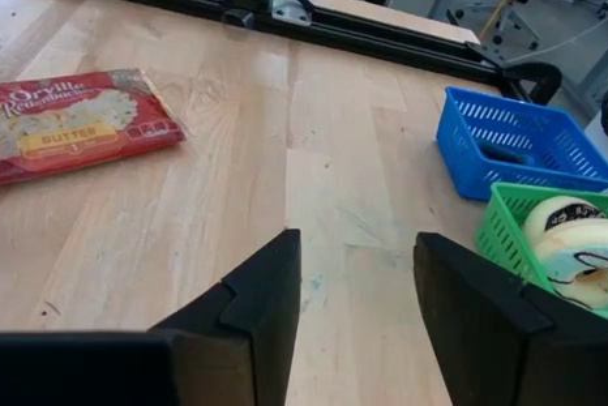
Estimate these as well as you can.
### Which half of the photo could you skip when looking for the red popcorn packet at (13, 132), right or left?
Right.

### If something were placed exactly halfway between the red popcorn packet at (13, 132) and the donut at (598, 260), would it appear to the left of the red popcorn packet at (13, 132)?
No.

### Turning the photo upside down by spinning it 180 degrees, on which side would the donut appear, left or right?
Left.

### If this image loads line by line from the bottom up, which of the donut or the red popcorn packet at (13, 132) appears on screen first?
The donut.

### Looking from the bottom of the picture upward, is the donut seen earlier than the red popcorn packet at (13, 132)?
Yes.

